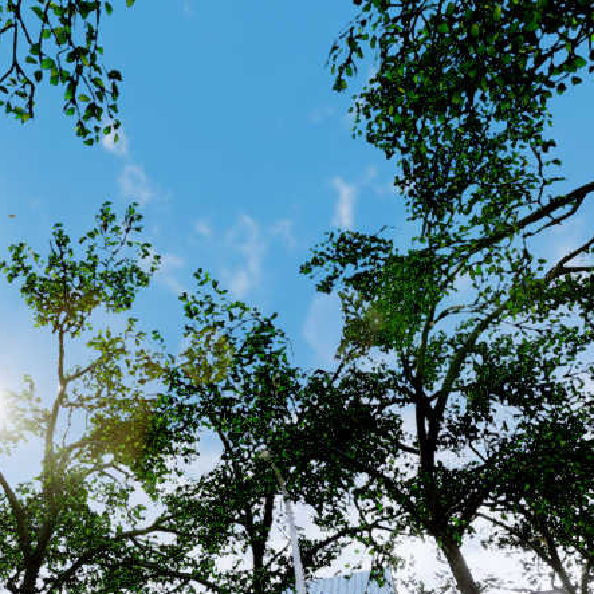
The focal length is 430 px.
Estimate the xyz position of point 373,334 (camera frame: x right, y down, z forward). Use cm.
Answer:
(261, 144, 1514)

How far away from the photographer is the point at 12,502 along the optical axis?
1375 centimetres

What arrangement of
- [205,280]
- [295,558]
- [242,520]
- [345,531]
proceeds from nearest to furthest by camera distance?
[205,280]
[295,558]
[345,531]
[242,520]

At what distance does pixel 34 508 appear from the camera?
13581 millimetres

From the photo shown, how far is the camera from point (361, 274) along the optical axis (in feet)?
30.1

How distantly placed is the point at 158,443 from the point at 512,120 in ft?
48.2

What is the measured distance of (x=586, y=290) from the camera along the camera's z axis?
32.0ft

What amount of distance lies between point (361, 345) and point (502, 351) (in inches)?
204

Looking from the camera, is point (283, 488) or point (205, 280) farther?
point (283, 488)

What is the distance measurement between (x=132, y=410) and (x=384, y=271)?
899 cm

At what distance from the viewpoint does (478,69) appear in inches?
136

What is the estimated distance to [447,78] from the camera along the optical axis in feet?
11.1

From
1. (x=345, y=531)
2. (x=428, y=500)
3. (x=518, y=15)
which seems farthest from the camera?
(x=345, y=531)

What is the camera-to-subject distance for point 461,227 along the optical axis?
263 inches

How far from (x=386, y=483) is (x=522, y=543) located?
11.9 meters

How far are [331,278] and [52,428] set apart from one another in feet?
36.5

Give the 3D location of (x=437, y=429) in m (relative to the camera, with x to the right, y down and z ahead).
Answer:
(4.34, 4.24, 13.34)

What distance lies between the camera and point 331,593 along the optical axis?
77.9 feet

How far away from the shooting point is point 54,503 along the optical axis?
13162 mm

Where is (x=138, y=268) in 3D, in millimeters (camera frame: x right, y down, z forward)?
(-4565, -717, 12128)

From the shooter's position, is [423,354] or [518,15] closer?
[518,15]

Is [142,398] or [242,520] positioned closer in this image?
[142,398]

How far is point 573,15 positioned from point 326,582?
29816 millimetres
